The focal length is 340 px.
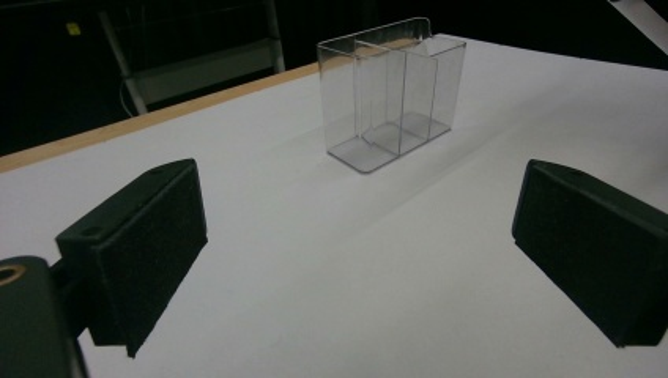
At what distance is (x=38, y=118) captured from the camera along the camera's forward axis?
1.49 meters

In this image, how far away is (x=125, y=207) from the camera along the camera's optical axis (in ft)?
0.22

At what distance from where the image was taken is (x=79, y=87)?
147.3 cm

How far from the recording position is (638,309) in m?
0.06

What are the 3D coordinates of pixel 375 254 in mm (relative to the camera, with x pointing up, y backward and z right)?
(-44, -230, 28)

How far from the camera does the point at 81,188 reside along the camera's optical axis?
0.32m

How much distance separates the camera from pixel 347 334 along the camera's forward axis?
18.5 cm

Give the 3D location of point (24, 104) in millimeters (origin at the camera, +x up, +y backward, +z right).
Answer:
(360, -1445, -1319)

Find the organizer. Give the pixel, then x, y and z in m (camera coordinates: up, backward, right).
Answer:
(391, 90), at (0.080, -0.277, 0.046)

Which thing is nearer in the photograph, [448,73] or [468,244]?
[468,244]

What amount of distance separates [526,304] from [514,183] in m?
0.12

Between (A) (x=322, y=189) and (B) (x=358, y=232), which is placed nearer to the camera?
(B) (x=358, y=232)

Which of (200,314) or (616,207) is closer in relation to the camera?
(616,207)

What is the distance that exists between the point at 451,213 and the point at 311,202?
0.11m

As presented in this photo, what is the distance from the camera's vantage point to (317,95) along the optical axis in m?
0.47

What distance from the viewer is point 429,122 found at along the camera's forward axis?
1.076ft

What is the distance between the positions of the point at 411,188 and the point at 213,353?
0.19m

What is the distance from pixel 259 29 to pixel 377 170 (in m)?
1.81
